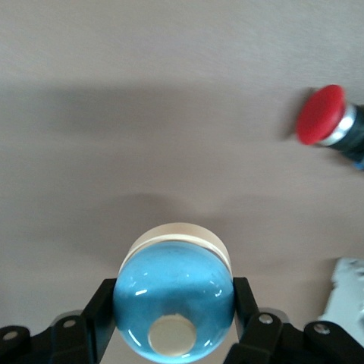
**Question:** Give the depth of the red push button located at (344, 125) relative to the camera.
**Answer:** 6.4 inches

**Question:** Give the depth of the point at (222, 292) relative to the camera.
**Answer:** 5.0 inches

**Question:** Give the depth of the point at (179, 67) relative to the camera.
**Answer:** 7.3 inches

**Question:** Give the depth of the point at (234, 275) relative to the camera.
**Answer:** 9.2 inches

